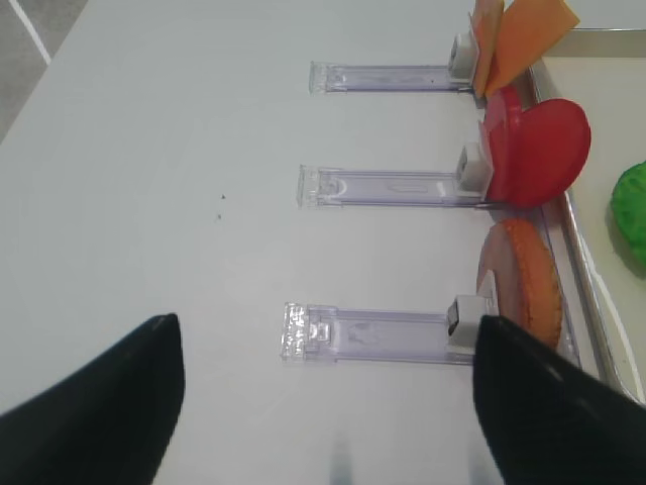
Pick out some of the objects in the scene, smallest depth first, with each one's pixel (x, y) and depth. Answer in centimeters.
- brown toy patty: [523, 268], 24.5 cm
- clear plastic rail: [310, 332], 33.4 cm
- red toy tomato: [537, 153], 34.7 cm
- clear plastic rail: [317, 186], 40.9 cm
- orange toy cheese slice: [528, 28], 41.7 cm
- orange toy cheese slice: [487, 14], 41.9 cm
- white tray: [604, 72], 47.0 cm
- clear plastic rail: [324, 77], 49.2 cm

